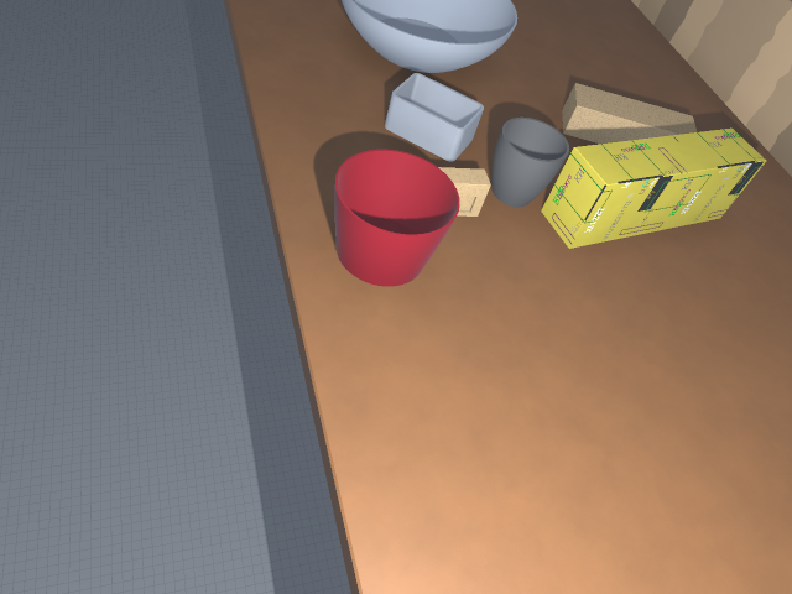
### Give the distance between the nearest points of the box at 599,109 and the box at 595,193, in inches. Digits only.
1.6

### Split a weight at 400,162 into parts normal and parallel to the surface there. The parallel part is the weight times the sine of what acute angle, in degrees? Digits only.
83

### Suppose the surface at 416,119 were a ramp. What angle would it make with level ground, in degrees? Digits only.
90

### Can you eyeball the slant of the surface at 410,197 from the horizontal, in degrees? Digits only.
80

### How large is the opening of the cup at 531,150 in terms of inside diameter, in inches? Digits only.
2.9

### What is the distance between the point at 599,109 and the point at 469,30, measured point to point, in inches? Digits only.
10.0

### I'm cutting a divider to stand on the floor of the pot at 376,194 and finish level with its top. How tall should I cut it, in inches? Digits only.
3.2

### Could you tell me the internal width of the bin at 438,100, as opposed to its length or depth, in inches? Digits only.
2.5

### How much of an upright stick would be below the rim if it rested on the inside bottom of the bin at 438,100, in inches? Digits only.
1.8

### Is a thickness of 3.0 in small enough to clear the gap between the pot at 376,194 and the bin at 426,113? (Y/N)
Y

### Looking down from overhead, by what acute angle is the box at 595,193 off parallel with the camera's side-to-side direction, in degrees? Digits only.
24

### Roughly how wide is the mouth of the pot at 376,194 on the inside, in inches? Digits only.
4.6

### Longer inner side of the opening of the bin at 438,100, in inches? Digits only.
3.7

